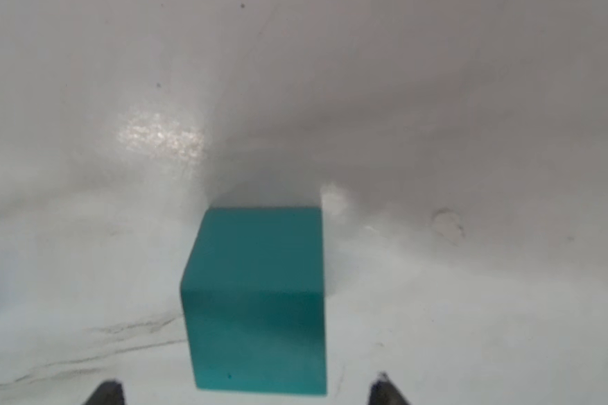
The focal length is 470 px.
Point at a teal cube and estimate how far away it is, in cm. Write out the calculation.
Pixel: (256, 300)
Edges: (182, 304), (324, 300)
Size in pixels = sqrt((324 - 182)^2 + (304 - 300)^2) = 142 px
Real size ≈ 3.0 cm
Depth = focal length * real size / size in pixels = 470 * 3.0 / 142 = 9.9 cm
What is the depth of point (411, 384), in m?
0.139
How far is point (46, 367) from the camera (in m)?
0.159
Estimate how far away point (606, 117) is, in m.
0.101
